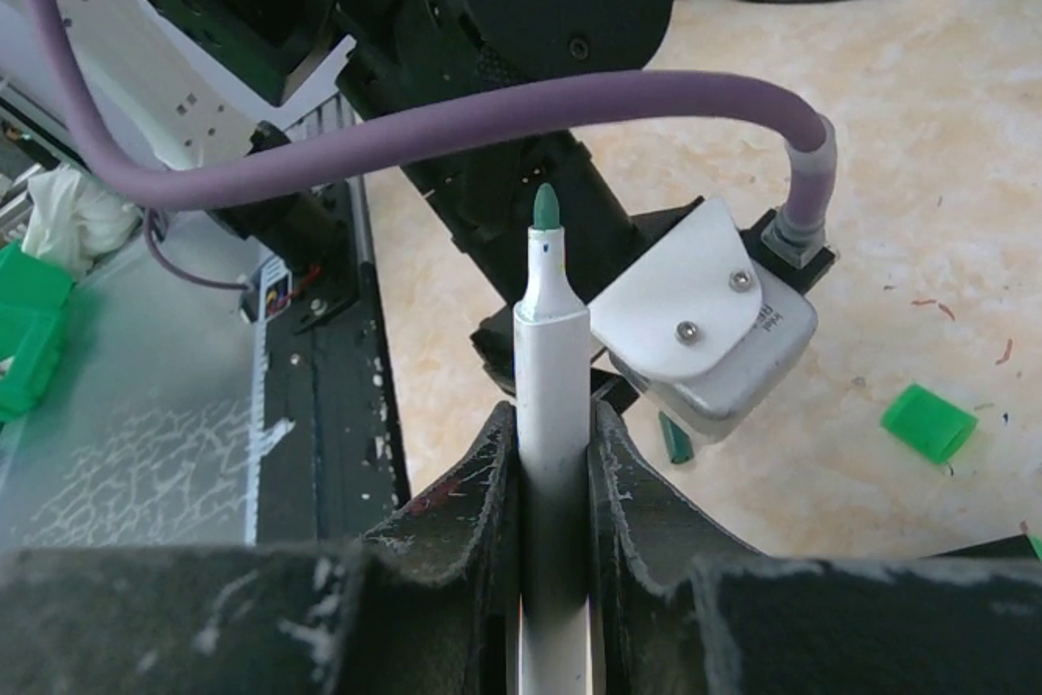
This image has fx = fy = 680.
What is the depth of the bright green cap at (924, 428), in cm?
31.0
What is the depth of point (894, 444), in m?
0.312
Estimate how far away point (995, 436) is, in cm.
29.4
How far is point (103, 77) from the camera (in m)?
0.413
